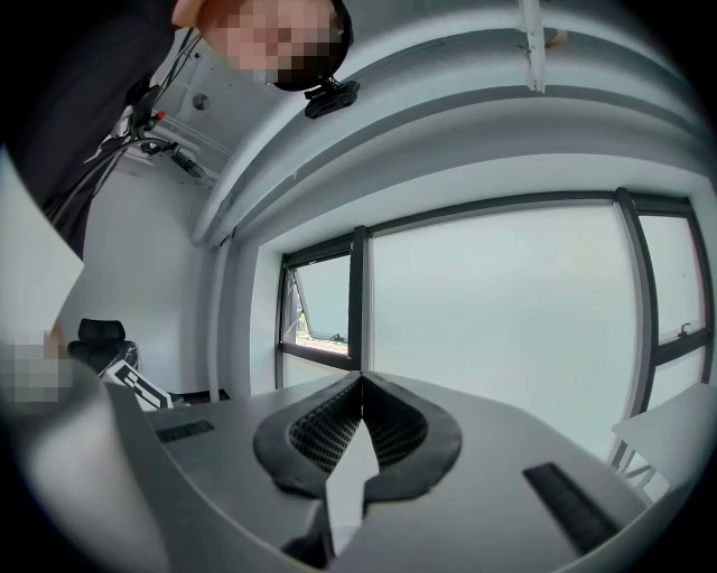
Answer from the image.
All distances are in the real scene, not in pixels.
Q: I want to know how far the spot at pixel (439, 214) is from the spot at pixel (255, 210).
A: About 56.9 inches apart.
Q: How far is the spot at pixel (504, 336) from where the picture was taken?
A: Close to 25.1 inches.
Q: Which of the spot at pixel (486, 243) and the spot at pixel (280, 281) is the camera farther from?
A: The farther one is the spot at pixel (280, 281).
